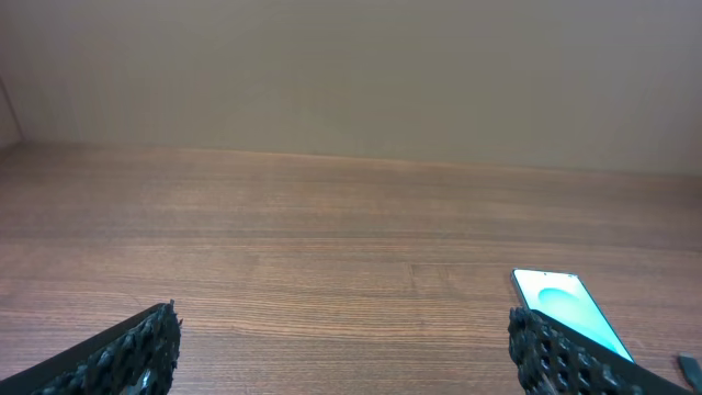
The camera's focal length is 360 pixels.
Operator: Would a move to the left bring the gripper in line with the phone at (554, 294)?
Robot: No.
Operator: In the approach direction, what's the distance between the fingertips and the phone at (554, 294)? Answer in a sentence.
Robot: To be level with the phone at (554, 294), the gripper must still advance 0.201 meters.
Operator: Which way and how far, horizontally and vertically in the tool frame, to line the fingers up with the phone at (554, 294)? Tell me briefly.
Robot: You'd move 0.201 meters to the right and 0.166 meters down.
